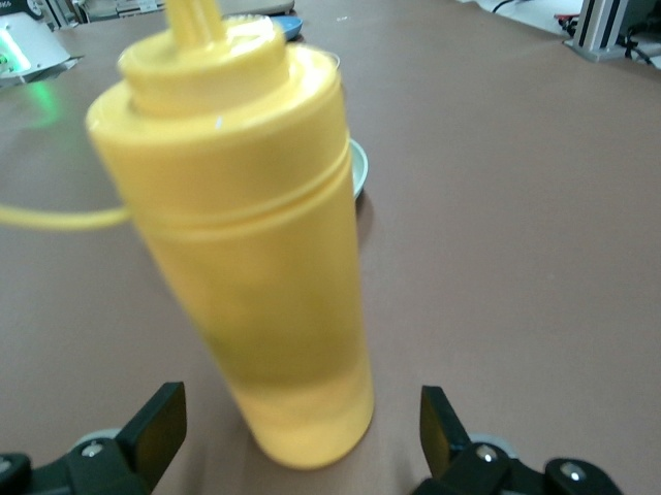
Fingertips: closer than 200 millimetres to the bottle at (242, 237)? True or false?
true
